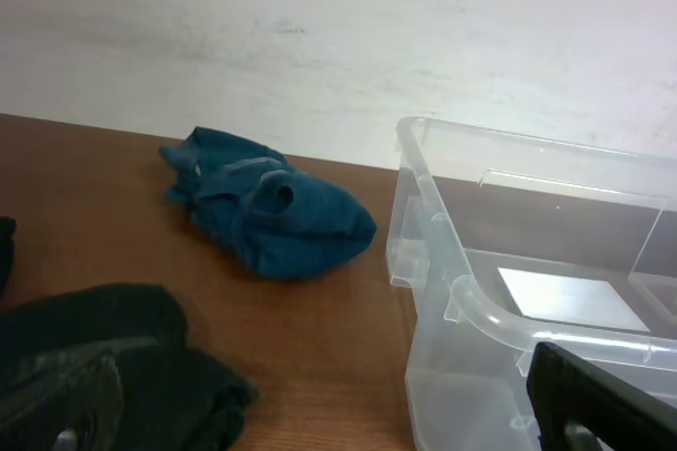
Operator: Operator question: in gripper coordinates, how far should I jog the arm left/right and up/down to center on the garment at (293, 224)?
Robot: 0.030m left and 0.091m down
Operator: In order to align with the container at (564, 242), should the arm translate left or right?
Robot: right
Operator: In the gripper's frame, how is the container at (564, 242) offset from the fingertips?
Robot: 0.255m right, 0.151m down and 0.325m forward
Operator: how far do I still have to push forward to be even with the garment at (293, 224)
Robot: 0.250m
